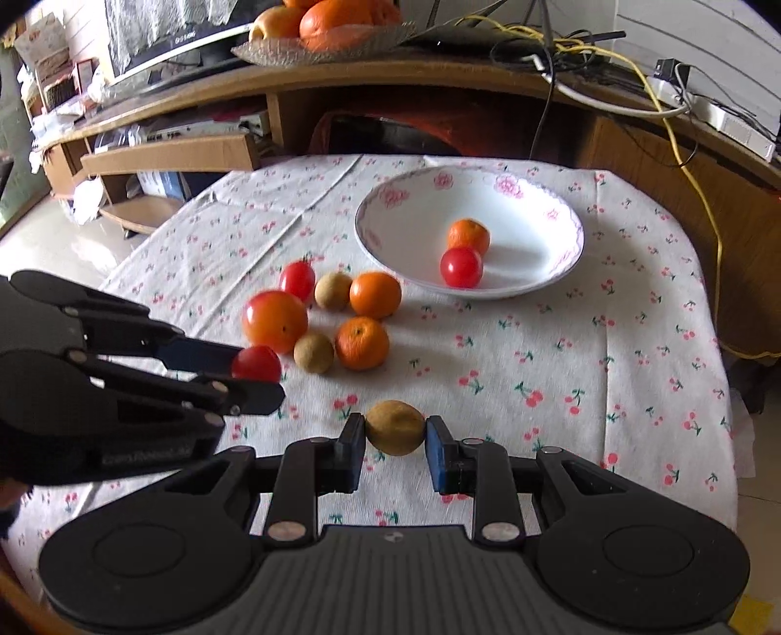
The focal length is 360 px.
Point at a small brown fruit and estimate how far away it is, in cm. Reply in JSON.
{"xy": [394, 426], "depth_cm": 13.0}
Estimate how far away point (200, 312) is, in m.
0.26
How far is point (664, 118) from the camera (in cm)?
23.5
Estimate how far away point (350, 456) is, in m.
0.10
